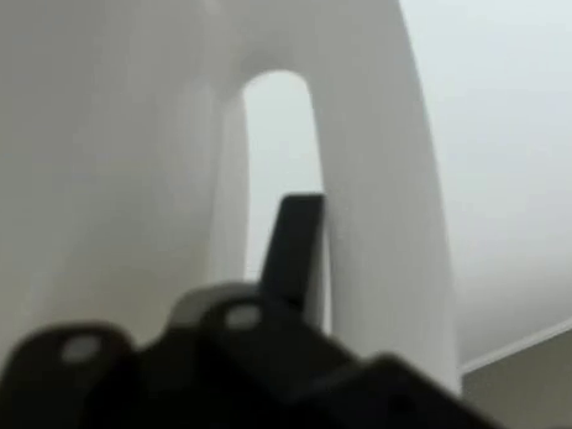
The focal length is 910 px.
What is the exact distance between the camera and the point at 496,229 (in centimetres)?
68.6

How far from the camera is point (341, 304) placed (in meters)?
0.155

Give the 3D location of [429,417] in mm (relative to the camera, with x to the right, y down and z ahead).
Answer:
(14, 20, 91)

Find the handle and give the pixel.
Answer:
(389, 235)

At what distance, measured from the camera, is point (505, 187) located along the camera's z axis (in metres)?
0.604

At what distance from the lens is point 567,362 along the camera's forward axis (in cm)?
121.7

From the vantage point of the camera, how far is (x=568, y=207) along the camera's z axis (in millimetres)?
666

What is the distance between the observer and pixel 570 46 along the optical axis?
0.433m

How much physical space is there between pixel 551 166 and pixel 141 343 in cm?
47.6

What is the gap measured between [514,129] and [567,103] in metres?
0.036

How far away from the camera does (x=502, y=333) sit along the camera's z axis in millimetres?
1059

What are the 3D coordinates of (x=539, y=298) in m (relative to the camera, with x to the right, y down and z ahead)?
(0.264, 0.088, 0.931)

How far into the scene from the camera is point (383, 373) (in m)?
0.098
